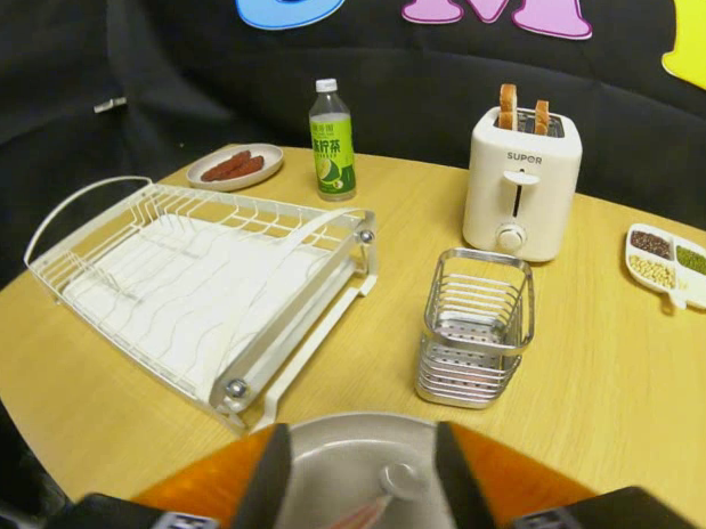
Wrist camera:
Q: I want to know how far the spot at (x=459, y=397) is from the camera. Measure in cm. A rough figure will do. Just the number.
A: 25
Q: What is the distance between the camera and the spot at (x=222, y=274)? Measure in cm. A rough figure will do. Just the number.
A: 42
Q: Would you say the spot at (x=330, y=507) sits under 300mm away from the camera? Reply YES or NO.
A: YES
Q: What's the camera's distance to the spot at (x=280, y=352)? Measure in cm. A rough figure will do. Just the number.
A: 31
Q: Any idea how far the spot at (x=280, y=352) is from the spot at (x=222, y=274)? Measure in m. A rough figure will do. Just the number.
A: 0.16
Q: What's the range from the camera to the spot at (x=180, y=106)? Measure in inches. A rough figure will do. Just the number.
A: 32
